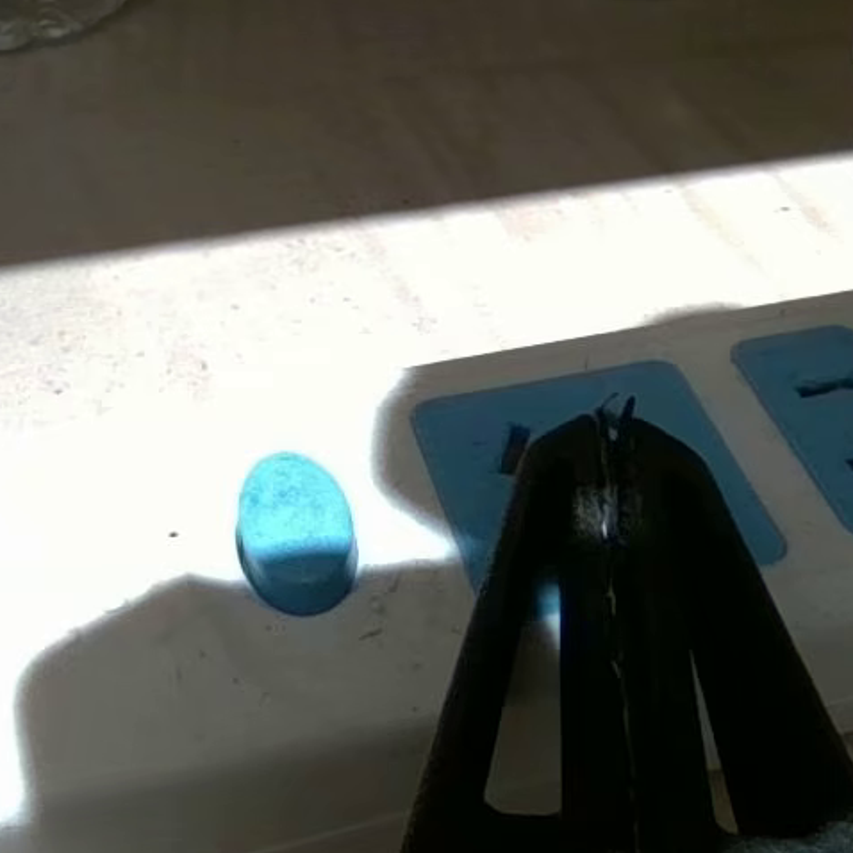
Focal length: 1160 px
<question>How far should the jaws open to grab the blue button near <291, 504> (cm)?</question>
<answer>1.1</answer>
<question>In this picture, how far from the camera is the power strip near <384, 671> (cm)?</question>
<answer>10.6</answer>
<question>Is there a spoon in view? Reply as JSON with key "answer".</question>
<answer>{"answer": "no"}</answer>
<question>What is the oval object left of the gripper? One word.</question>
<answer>Button</answer>
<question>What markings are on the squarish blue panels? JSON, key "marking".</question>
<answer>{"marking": "dark slots"}</answer>
